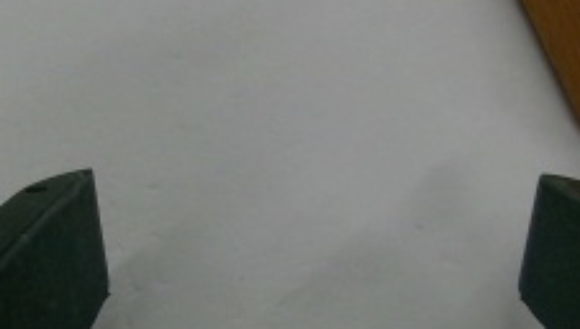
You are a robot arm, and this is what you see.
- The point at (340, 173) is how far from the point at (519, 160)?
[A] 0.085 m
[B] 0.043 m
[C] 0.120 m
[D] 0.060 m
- B
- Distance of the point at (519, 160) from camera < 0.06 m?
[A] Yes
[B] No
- B
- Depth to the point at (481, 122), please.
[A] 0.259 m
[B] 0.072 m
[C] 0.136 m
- C
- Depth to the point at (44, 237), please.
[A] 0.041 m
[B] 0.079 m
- B
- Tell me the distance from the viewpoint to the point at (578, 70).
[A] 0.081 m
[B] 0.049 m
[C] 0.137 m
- C
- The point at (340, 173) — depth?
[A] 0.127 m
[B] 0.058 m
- A
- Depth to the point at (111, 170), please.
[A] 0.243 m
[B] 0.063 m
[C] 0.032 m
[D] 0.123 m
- D
